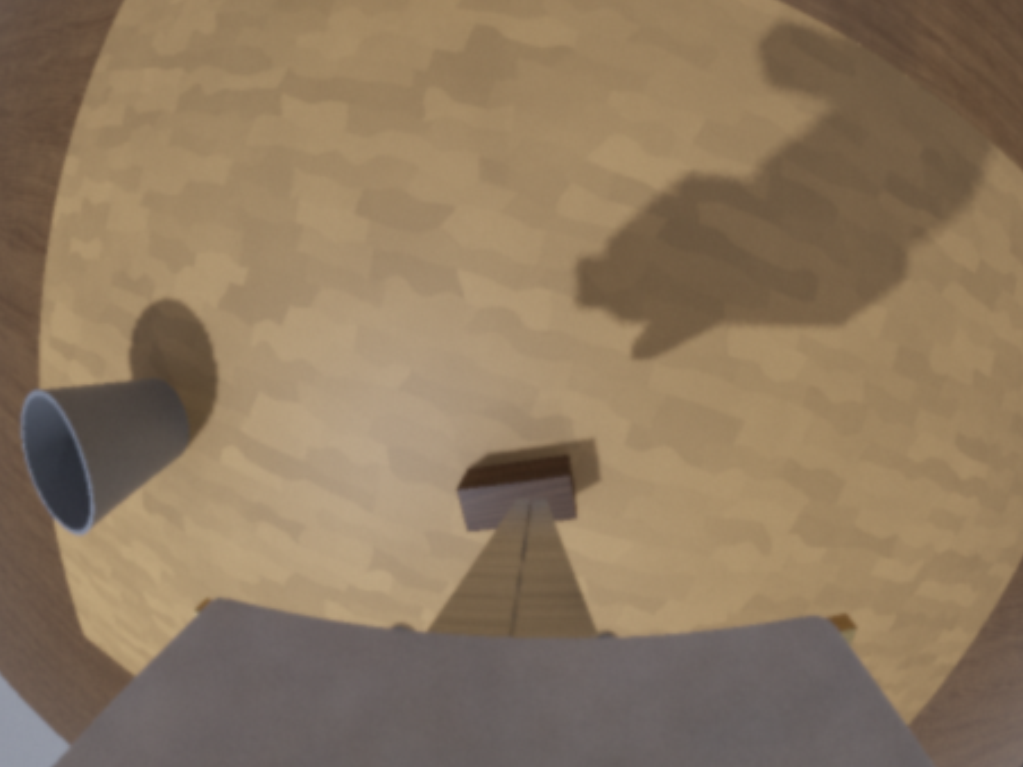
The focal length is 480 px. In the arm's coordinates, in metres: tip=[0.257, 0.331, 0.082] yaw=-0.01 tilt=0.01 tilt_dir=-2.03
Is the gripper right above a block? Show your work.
Block: at (517, 480)
Where the gripper would land: (543, 421)
Offset right in the picture: about -0.012 m
Offset up in the picture: about -0.022 m
Picture right, in the arm's axes = (cos(yaw), sin(yaw)) = (cos(-0.01), sin(-0.01)) = (1.000, -0.010)
Picture up, in the arm's axes = (-sin(yaw), cos(yaw)) = (0.010, 1.000)
Move = offset right * picture right + offset up * picture up = -0.012 * (1.000, -0.010) + (-0.022) * (0.010, 1.000) = (-0.012, -0.022) m
Goal = tip + move = (0.257, 0.331) + (-0.012, -0.022) = (0.245, 0.309) m
Length of the move = sqrt((-0.012)^2 + (-0.022)^2) = 0.025 m
Lined up (within 0.02 m)? 0.025 >= 0.02, so no
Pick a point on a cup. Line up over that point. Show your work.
Cup: at (109, 442)
Where the gripper would land: (543, 421)
Offset right in the picture: about -0.238 m
Offset up in the picture: about 0.007 m (as if seen from straight overhead; perspective puts the point's pixel below the landing spot)
Picture right, in the arm's axes = (cos(yaw), sin(yaw)) = (cos(-0.01), sin(-0.01)) = (1.000, -0.010)
Picture up, in the arm's axes = (-sin(yaw), cos(yaw)) = (0.010, 1.000)
Move = offset right * picture right + offset up * picture up = -0.238 * (1.000, -0.010) + 0.007 * (0.010, 1.000) = (-0.238, 0.009) m
Goal = tip + move = (0.257, 0.331) + (-0.238, 0.009) = (0.019, 0.340) m
Length of the move = sqrt((-0.238)^2 + 0.009^2) = 0.238 m
Lined up to begin with (within 0.02 m)? 0.238 >= 0.02, so no
